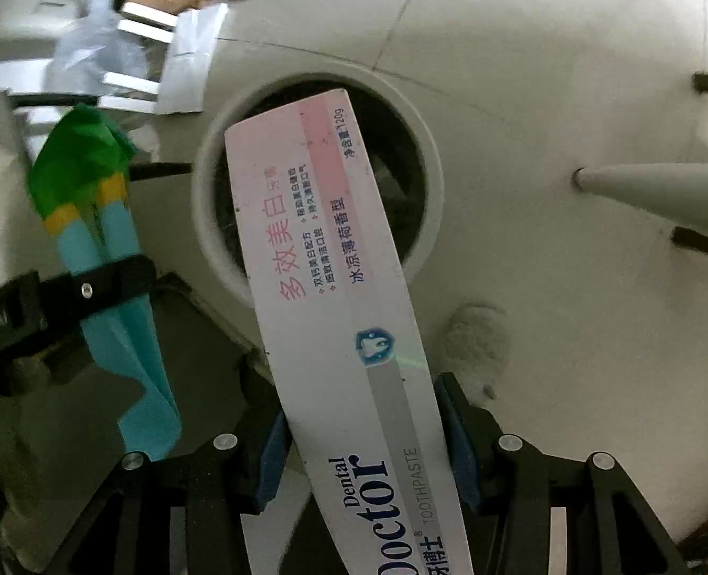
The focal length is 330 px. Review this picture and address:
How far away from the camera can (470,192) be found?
451mm

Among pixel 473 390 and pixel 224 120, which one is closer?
pixel 224 120

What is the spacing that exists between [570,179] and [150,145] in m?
0.822

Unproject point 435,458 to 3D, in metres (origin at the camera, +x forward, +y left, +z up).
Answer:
(0.091, -0.025, -0.054)

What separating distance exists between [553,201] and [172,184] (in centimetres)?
70.8

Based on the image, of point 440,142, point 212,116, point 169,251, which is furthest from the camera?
point 169,251

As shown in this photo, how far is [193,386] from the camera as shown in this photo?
0.526 metres

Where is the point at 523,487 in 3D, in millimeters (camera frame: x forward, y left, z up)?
(55, -37, -44)

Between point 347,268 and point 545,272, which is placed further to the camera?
point 545,272

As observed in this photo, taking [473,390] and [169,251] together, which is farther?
[169,251]

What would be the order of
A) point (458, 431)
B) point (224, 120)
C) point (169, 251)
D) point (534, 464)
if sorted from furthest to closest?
1. point (169, 251)
2. point (224, 120)
3. point (458, 431)
4. point (534, 464)

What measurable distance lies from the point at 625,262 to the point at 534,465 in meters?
0.537

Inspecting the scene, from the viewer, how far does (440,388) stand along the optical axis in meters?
0.104

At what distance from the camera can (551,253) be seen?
44.1cm

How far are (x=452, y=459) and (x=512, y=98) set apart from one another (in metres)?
0.496

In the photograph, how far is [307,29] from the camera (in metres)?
0.429

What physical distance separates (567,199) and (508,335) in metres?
0.240

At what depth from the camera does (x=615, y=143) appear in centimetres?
35.8

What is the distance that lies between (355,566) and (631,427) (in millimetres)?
730

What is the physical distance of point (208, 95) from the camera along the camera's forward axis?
508 millimetres

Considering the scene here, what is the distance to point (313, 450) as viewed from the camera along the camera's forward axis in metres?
0.096

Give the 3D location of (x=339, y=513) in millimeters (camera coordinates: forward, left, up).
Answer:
(94, 6, -77)

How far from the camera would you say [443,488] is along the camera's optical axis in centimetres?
8.9
